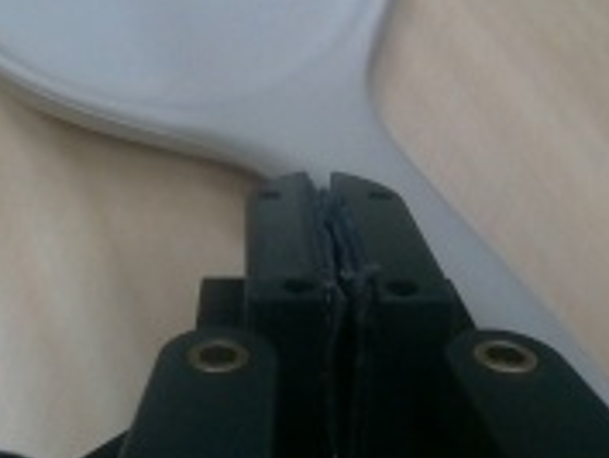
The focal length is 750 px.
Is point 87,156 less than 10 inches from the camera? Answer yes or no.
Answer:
yes
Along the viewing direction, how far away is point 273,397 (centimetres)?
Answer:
6.6 centimetres
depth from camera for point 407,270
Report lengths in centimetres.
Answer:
8.1 centimetres
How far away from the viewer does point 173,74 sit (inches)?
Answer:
4.6 inches
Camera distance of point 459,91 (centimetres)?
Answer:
13.8 centimetres
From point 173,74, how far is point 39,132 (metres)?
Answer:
0.025 metres
